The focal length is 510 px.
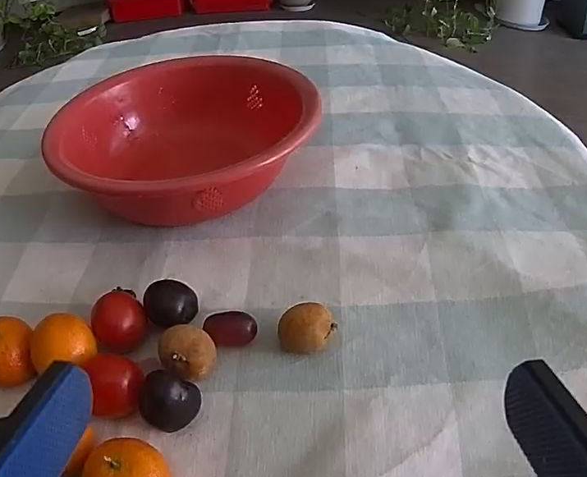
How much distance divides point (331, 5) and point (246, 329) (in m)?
2.098

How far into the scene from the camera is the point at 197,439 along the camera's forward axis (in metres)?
0.217

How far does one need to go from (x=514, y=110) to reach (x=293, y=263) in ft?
0.914

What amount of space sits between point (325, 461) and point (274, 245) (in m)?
0.140

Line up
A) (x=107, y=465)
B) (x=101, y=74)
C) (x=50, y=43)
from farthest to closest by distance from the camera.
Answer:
1. (x=50, y=43)
2. (x=101, y=74)
3. (x=107, y=465)

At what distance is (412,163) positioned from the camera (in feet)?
1.204

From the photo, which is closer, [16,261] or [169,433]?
[169,433]

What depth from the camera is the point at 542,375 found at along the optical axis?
0.088m

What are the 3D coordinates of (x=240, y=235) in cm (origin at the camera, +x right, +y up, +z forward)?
(-3.4, 0.2, 31.6)

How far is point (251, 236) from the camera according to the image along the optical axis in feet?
1.034

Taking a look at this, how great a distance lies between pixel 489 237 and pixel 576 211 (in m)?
0.082

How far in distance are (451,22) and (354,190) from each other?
170.5 centimetres

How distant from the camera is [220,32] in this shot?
1.953 ft

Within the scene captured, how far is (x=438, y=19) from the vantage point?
1750mm

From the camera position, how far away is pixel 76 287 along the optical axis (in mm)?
289

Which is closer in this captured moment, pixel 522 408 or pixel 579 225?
pixel 522 408

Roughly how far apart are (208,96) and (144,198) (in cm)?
16.3

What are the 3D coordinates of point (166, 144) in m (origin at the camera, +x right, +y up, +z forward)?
(-0.105, 0.077, 0.400)

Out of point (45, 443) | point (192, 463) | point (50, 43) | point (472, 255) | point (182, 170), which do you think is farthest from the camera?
point (50, 43)

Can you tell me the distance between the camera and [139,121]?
0.395 m

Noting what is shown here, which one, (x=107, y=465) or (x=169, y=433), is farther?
(x=169, y=433)

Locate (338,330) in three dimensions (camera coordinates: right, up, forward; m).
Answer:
(0.024, -0.048, 0.261)

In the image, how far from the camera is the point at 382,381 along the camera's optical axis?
23.6 centimetres
